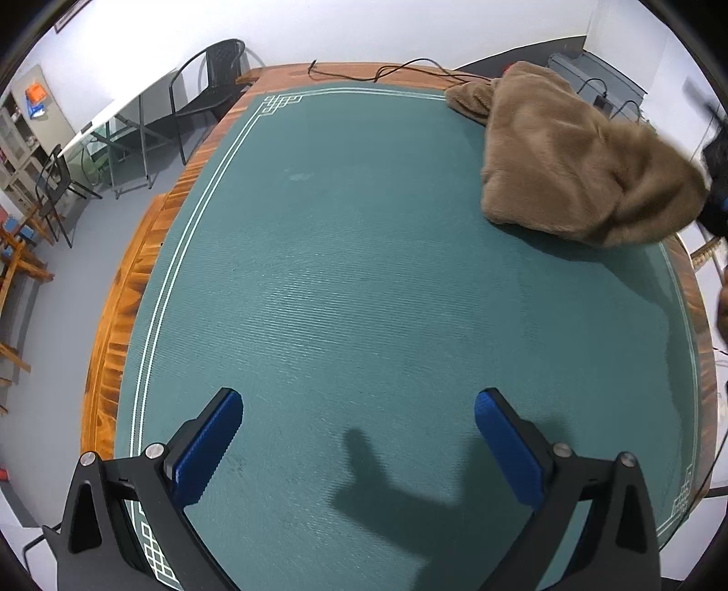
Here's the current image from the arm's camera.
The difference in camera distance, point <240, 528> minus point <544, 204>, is -0.060 meters.
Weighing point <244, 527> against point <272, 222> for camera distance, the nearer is point <244, 527>.
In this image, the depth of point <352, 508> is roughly 0.165 meters.
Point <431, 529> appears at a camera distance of 0.155 meters.
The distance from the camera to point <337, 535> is 0.156 meters.
